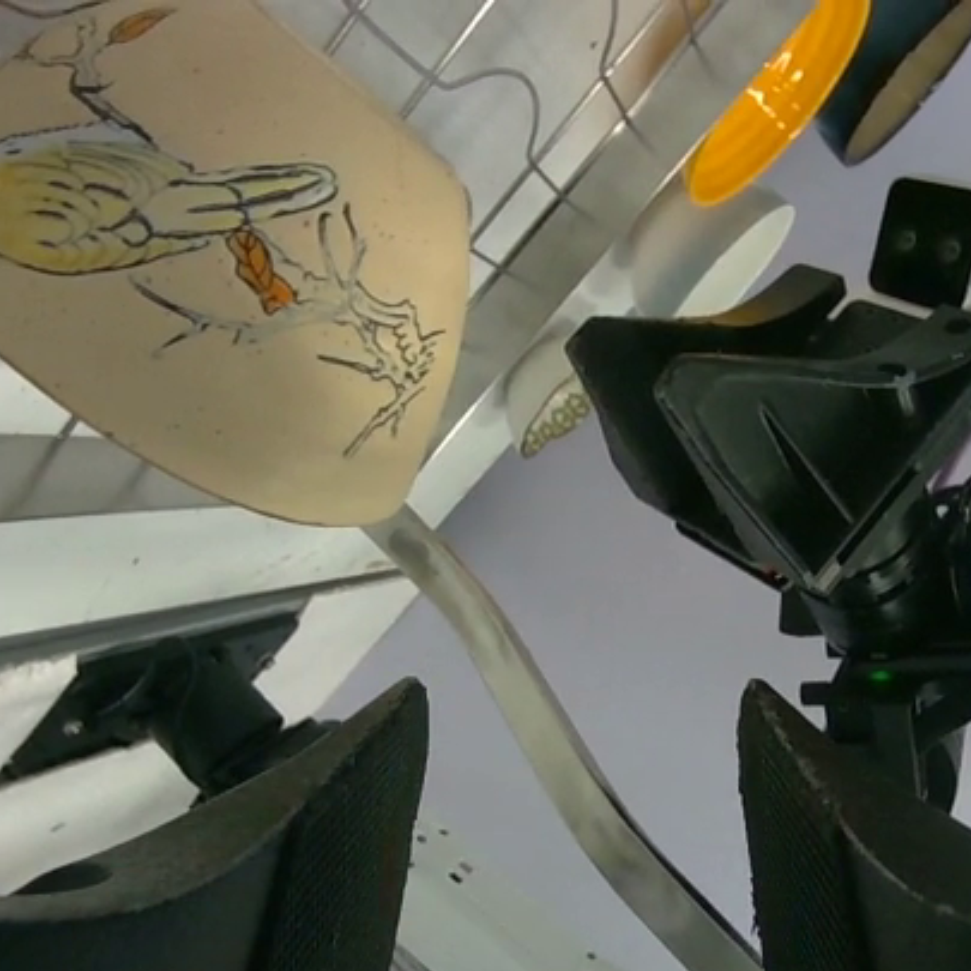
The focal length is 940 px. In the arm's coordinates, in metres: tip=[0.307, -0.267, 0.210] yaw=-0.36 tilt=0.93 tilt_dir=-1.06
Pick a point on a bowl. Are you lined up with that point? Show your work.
Bowl: at (178, 264)
Spot straight below the gripper: (266, 429)
Gap right in the image ≈ 0.009 m, ignoring height (the point only appears left of the landing spot because of the viewpoint)
Gap up in the image ≈ 0.016 m
Image right, in the arm's axes = (cos(yaw), sin(yaw)) = (cos(-0.36), sin(-0.36)) = (0.936, -0.352)
Image up, in the arm's axes = (-sin(yaw), cos(yaw)) = (0.352, 0.936)
Move = gap right × image right + gap up × image up = 0.009 × (0.936, -0.352) + 0.016 × (0.352, 0.936) = (0.014, 0.012) m
Goal = tip + move = (0.307, -0.267) + (0.014, 0.012) = (0.321, -0.255) m
Length of the move = √(0.014² + 0.012²) = 0.018 m
Lined up (within 0.02 m)? 0.018 < 0.02, so yes
